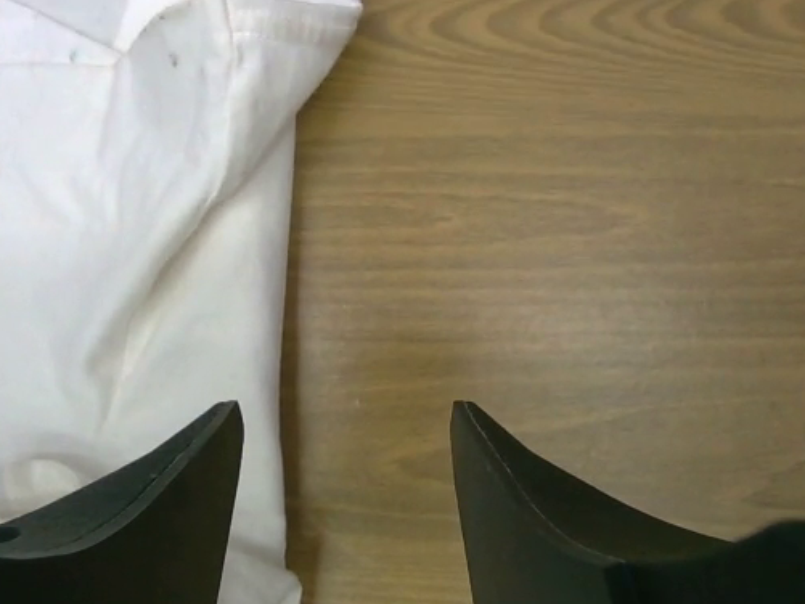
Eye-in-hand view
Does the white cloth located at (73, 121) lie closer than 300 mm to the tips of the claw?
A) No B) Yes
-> B) Yes
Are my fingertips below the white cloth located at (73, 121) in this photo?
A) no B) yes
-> B) yes
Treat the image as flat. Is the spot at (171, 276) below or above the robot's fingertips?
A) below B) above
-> B) above
